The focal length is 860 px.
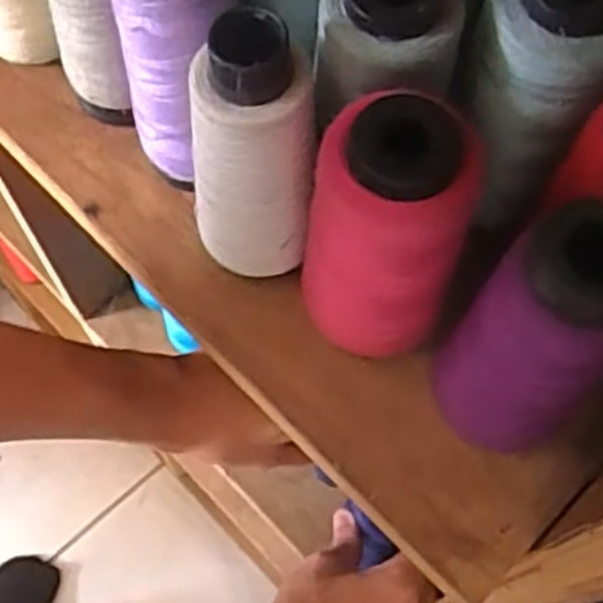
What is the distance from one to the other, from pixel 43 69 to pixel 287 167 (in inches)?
6.41

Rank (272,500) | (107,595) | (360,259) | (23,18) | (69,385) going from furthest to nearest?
(107,595)
(272,500)
(69,385)
(23,18)
(360,259)

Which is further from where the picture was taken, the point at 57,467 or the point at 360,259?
the point at 57,467

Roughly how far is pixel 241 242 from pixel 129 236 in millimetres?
63

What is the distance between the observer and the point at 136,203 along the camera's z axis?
0.349 metres

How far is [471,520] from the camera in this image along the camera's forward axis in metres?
0.303

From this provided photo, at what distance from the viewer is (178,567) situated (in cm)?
122.9

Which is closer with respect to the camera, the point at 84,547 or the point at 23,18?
the point at 23,18

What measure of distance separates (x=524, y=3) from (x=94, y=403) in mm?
263

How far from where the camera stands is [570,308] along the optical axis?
21.2 cm

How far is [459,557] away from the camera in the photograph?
0.299 m

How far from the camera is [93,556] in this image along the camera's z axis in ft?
4.075

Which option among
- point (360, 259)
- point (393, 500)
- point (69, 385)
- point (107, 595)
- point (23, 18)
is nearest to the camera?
point (360, 259)

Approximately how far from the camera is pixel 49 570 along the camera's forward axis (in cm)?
123.2

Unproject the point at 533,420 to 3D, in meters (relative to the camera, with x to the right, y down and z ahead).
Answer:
(0.073, 0.037, 0.272)

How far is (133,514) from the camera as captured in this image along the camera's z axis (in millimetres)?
1262

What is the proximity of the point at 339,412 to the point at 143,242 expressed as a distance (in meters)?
0.104

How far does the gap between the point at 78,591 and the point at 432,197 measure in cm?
113.9

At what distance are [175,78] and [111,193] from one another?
0.082 m

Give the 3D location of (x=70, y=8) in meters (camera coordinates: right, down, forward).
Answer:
(-0.082, -0.104, 0.299)

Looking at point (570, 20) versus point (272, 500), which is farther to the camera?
point (272, 500)

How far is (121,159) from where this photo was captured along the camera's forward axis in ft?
1.165

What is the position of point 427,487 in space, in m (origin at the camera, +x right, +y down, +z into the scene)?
(0.044, 0.065, 0.306)
